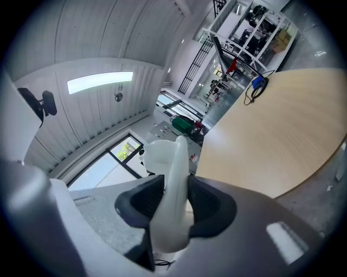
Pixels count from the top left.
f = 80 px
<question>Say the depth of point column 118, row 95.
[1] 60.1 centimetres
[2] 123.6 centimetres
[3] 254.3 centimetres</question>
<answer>[2] 123.6 centimetres</answer>
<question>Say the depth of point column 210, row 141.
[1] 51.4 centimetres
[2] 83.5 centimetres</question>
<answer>[2] 83.5 centimetres</answer>
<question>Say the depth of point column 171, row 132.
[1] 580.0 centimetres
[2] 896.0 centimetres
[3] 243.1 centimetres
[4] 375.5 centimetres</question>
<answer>[3] 243.1 centimetres</answer>
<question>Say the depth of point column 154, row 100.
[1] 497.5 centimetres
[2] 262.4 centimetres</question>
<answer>[2] 262.4 centimetres</answer>
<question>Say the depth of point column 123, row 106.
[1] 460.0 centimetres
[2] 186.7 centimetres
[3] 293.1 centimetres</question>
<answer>[2] 186.7 centimetres</answer>
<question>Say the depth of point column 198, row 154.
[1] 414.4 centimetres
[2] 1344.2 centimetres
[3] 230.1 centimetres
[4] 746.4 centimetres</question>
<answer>[3] 230.1 centimetres</answer>
